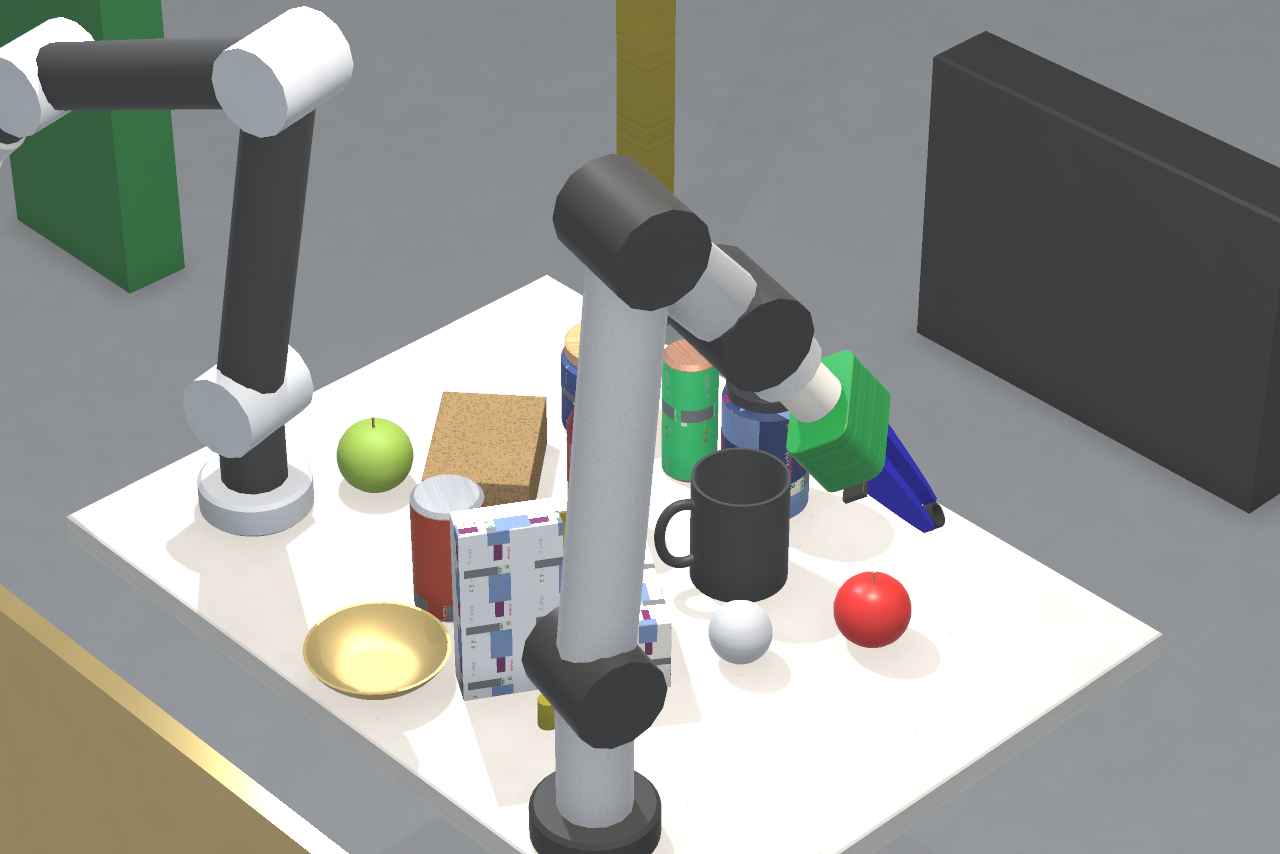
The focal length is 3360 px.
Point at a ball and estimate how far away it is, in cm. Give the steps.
Pixel: (740, 632)
Opposite edges: (723, 606), (758, 658)
Size in pixels = √((758 − 723)² + (658 − 606)²) = 63 px
True size ≈ 5.5 cm
Distance from the camera = focal length × true size ÷ size in pixels = 3360 × 5.5 ÷ 63 = 293.3 cm
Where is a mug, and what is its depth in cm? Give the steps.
Pixel: (734, 525)
Opposite edges: (719, 600), (724, 449)
Size in pixels = √((724 − 719)² + (600 − 449)²) = 151 px
True size ≈ 13.7 cm
Distance from the camera = focal length × true size ÷ size in pixels = 3360 × 13.7 ÷ 151 = 304.8 cm
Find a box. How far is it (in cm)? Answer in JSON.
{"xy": [502, 590], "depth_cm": 286.3}
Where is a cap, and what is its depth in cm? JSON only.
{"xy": [545, 714], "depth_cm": 288.2}
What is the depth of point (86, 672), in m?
2.670
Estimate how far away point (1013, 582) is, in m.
3.063
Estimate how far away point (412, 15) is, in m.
5.223
